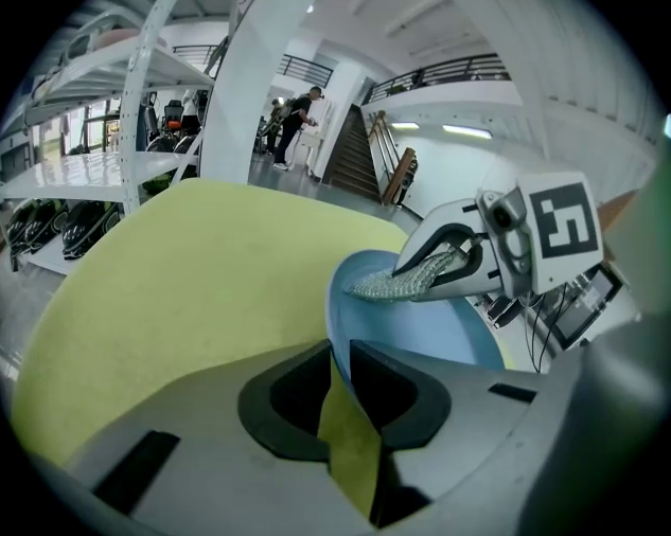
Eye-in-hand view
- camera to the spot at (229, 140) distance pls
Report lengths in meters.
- 0.563 m
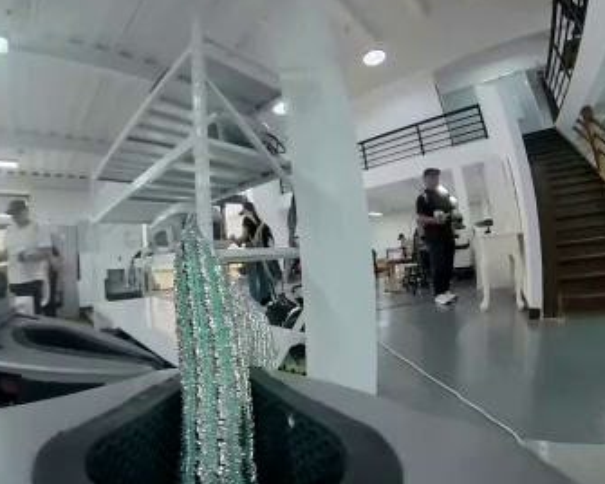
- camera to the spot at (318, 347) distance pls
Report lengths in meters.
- 1.133 m
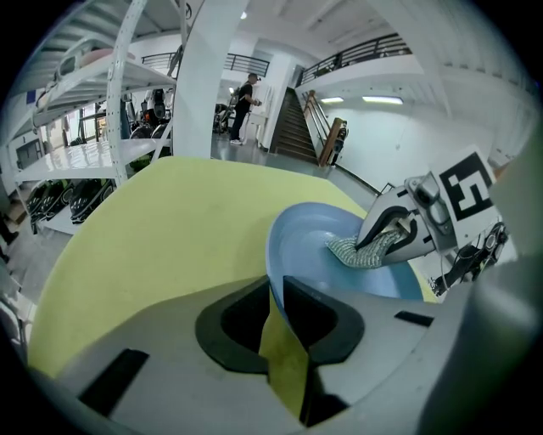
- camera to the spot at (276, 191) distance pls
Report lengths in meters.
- 0.303 m
